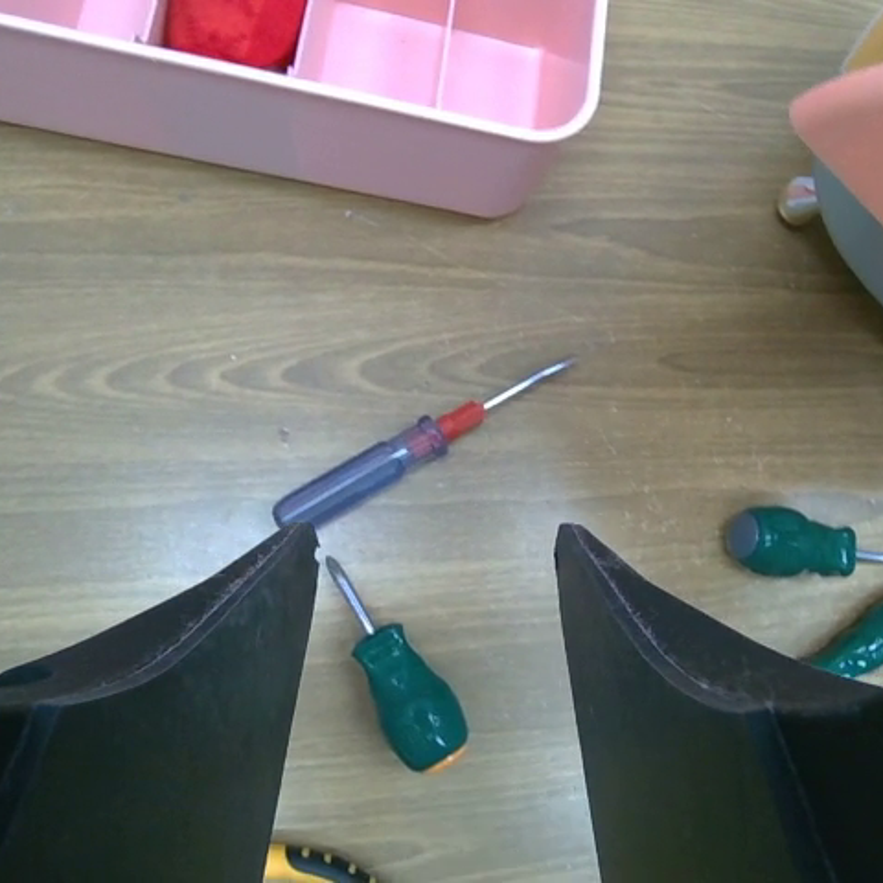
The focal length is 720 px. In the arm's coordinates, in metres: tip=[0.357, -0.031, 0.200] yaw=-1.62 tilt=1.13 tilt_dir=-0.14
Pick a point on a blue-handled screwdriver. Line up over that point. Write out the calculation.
Blue-handled screwdriver: pixel (378, 468)
Going straight down, the gripper lands at: (373, 590)
Gap right in the image ≈ -0.001 m
Gap up in the image ≈ 0.052 m
Image right, in the arm's axes = (cos(yaw), sin(yaw)) = (cos(-1.62), sin(-1.62)) = (-0.049, -0.999)
Image up, in the arm's axes = (-sin(yaw), cos(yaw)) = (0.999, -0.049)
Move = gap right · image right + gap up · image up = -0.001 · (-0.049, -0.999) + 0.052 · (0.999, -0.049) = (0.052, -0.002) m
Target = tip + move = (0.357, -0.031) + (0.052, -0.002) = (0.409, -0.033) m
Distance to move = √(0.052² + (-0.002)²) = 0.052 m
Lined up already (within 0.02 m)? 0.052 ≥ 0.02, so no
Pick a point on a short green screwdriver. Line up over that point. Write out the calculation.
Short green screwdriver: pixel (424, 722)
Going straight down, the gripper lands at: (373, 590)
Gap right in the image ≈ 0.020 m
Gap up in the image ≈ -0.052 m
Image right, in the arm's axes = (cos(yaw), sin(yaw)) = (cos(-1.62), sin(-1.62)) = (-0.049, -0.999)
Image up, in the arm's axes = (-sin(yaw), cos(yaw)) = (0.999, -0.049)
Move = gap right · image right + gap up · image up = 0.020 · (-0.049, -0.999) + (-0.052) · (0.999, -0.049) = (-0.053, -0.017) m
Target = tip + move = (0.357, -0.031) + (-0.053, -0.017) = (0.304, -0.048) m
Distance to move = √((-0.053)² + (-0.017)²) = 0.056 m
Lined up already (within 0.02 m)? 0.056 ≥ 0.02, so no
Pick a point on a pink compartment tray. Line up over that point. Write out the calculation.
Pink compartment tray: pixel (374, 133)
Going straight down, the gripper lands at: (373, 590)
Gap right in the image ≈ -0.009 m
Gap up in the image ≈ 0.182 m
Image right, in the arm's axes = (cos(yaw), sin(yaw)) = (cos(-1.62), sin(-1.62)) = (-0.049, -0.999)
Image up, in the arm's axes = (-sin(yaw), cos(yaw)) = (0.999, -0.049)
Move = gap right · image right + gap up · image up = -0.009 · (-0.049, -0.999) + 0.182 · (0.999, -0.049) = (0.182, 0.000) m
Target = tip + move = (0.357, -0.031) + (0.182, 0.000) = (0.539, -0.031) m
Distance to move = √(0.182² + 0.000²) = 0.182 m
Lined up already (within 0.02 m)? 0.182 ≥ 0.02, so no
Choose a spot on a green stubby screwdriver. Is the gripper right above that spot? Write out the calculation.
Green stubby screwdriver: pixel (775, 541)
Going straight down, the gripper lands at: (373, 590)
Gap right in the image ≈ 0.180 m
Gap up in the image ≈ 0.022 m
Image right, in the arm's axes = (cos(yaw), sin(yaw)) = (cos(-1.62), sin(-1.62)) = (-0.049, -0.999)
Image up, in the arm's axes = (-sin(yaw), cos(yaw)) = (0.999, -0.049)
Move = gap right · image right + gap up · image up = 0.180 · (-0.049, -0.999) + 0.022 · (0.999, -0.049) = (0.013, -0.181) m
Target = tip + move = (0.357, -0.031) + (0.013, -0.181) = (0.370, -0.212) m
Distance to move = √(0.013² + (-0.181)²) = 0.181 m
Lined up (within 0.02 m)? 0.181 ≥ 0.02, so no
